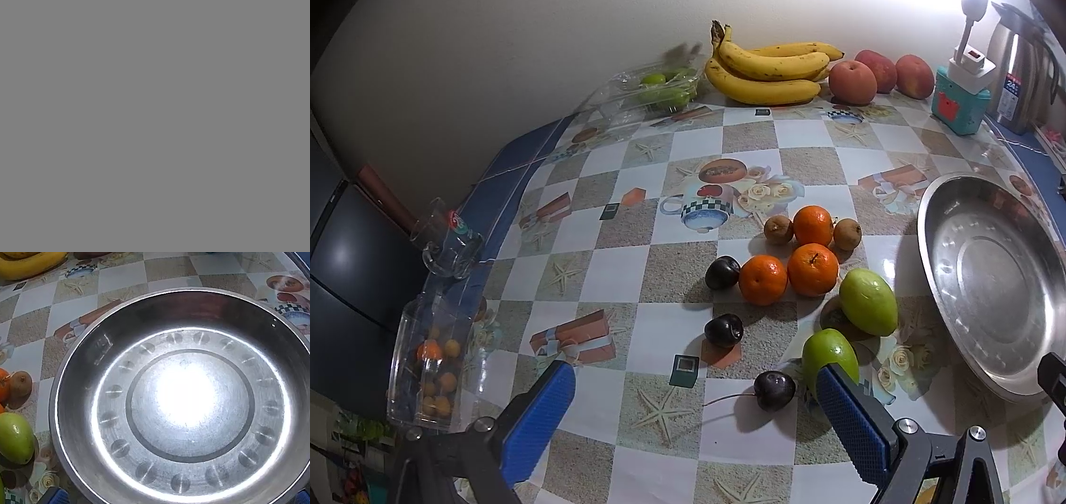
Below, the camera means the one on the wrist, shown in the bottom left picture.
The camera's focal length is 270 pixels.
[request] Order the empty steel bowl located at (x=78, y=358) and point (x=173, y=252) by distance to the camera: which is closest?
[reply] the empty steel bowl located at (x=78, y=358)
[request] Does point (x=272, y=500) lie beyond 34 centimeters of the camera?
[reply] no
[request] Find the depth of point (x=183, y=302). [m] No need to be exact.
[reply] 0.27 meters
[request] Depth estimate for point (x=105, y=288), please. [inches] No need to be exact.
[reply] 13 inches
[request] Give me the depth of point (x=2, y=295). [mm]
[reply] 389 millimeters
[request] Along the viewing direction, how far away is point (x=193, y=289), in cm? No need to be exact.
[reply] 27 centimeters
